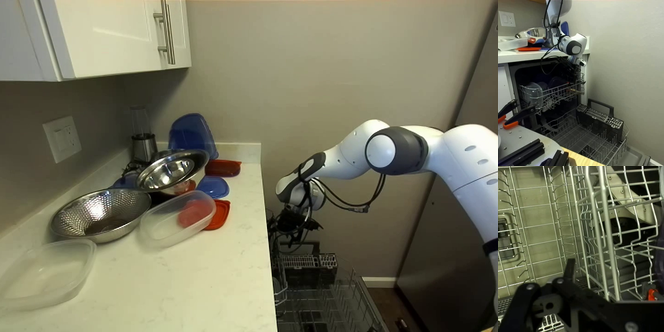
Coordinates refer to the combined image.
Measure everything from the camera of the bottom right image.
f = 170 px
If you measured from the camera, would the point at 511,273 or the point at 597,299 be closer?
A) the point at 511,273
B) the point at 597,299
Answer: B) the point at 597,299
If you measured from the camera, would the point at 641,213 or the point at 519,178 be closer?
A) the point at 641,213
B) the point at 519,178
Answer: A) the point at 641,213
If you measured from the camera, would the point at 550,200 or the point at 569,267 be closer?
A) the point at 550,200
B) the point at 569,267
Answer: B) the point at 569,267
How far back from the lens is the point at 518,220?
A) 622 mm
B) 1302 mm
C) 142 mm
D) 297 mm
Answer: A) 622 mm
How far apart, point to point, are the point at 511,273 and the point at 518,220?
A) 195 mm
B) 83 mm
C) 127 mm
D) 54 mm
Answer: A) 195 mm
